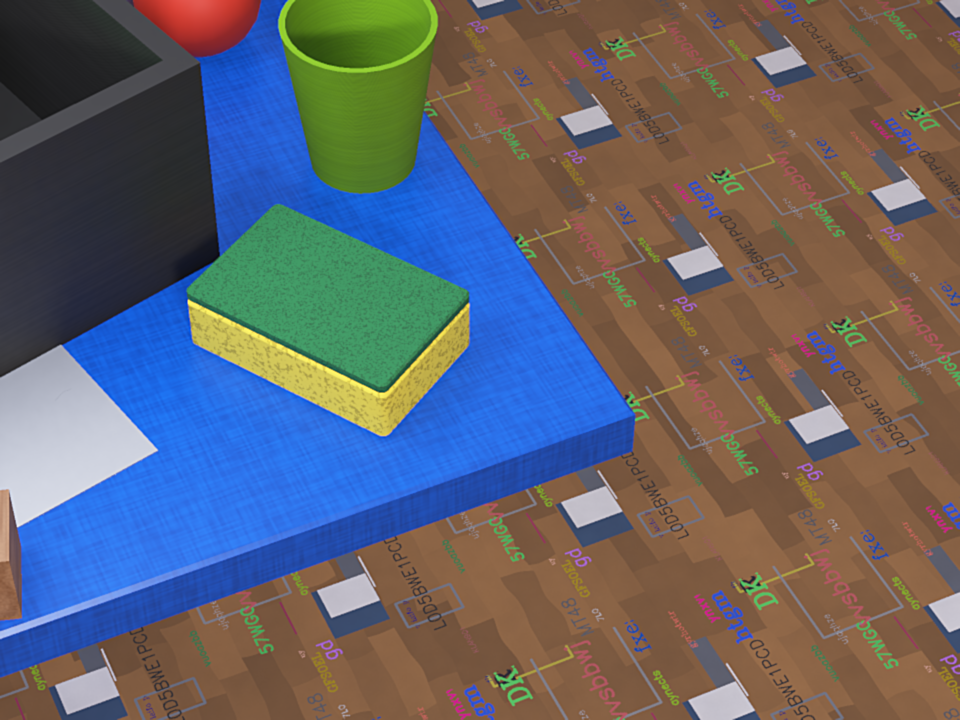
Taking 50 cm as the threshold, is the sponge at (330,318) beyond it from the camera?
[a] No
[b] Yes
b

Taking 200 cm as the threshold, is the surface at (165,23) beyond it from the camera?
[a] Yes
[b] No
b

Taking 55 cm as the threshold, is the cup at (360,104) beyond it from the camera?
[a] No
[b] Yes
b

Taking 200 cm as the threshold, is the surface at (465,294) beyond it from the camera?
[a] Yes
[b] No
b

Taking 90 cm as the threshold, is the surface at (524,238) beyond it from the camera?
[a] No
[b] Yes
b

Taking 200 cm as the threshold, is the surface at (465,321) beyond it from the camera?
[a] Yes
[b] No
b

